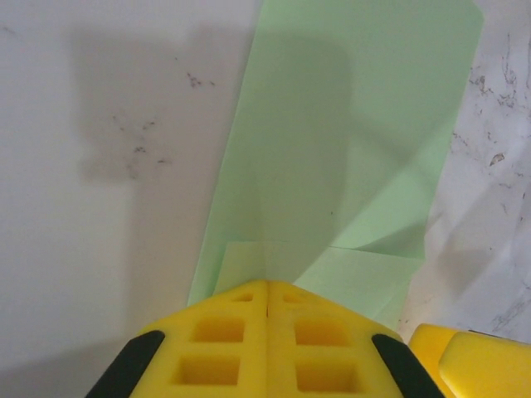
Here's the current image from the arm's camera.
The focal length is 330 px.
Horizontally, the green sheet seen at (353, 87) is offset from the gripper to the right.
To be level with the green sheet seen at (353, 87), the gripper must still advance 33 mm.
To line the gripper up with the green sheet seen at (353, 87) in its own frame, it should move 25 mm to the right and 54 mm up.
